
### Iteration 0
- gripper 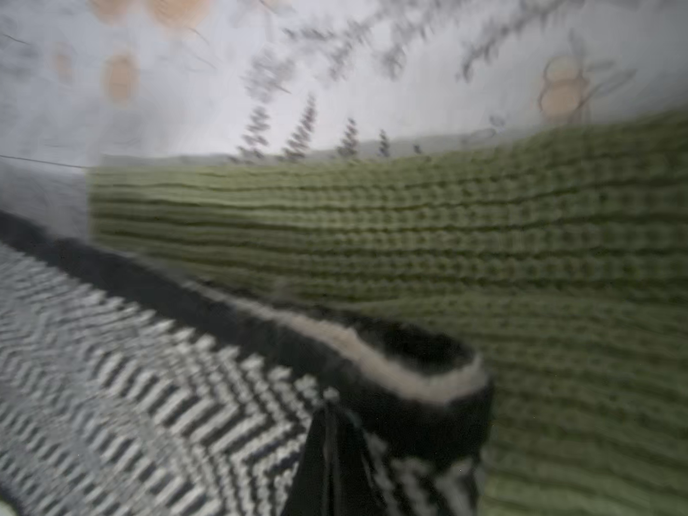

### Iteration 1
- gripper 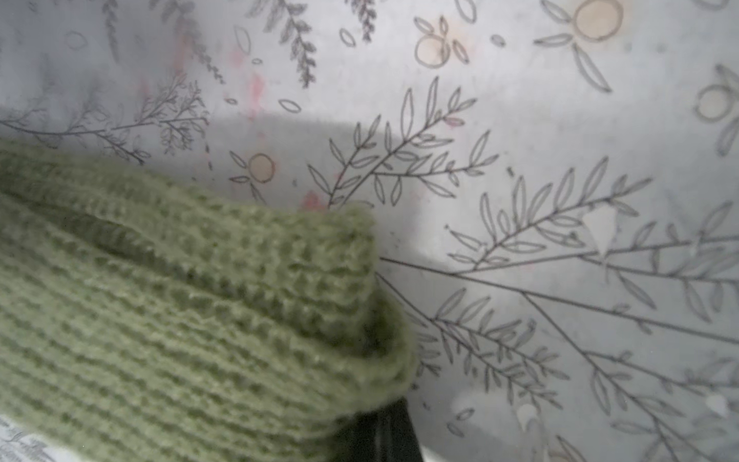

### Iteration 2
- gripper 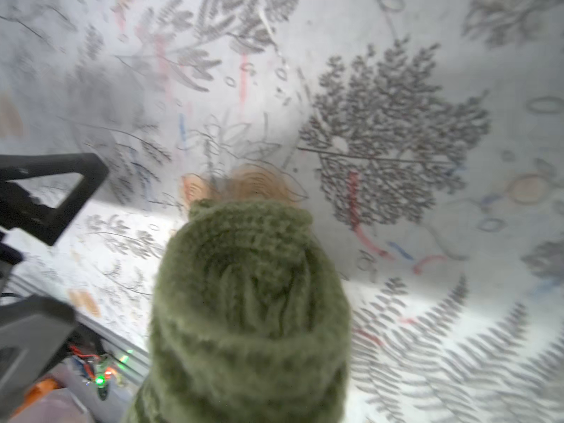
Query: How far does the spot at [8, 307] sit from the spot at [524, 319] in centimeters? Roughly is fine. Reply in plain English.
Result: Somewhere around 18cm.
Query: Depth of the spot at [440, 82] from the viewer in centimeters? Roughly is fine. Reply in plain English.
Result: Approximately 8cm.
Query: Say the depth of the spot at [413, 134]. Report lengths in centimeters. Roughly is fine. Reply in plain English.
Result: It's 9cm away.
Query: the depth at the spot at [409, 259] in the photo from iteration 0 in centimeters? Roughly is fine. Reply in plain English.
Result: About 11cm.
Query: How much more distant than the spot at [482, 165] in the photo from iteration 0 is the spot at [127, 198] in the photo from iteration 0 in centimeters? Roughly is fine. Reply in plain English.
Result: The spot at [127, 198] in the photo from iteration 0 sits 5cm further back.
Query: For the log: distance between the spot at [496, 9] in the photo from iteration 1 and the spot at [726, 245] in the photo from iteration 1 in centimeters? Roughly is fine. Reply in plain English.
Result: Looks like 6cm.
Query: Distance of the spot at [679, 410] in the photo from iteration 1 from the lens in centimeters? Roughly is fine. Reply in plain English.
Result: That's 7cm.
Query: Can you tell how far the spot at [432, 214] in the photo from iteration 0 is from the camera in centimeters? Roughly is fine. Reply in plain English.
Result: 10cm.
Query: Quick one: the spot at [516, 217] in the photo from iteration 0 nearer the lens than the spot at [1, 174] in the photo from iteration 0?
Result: yes
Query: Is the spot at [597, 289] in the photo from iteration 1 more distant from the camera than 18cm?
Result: no
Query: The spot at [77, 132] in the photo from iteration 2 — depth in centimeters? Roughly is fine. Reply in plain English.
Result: I'd say 17cm.
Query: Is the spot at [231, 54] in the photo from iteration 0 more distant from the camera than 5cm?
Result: yes
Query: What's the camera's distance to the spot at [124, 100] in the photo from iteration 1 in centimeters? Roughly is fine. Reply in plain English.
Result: Somewhere near 12cm.
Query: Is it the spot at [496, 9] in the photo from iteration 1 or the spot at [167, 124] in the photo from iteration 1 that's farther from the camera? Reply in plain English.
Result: I think the spot at [167, 124] in the photo from iteration 1.
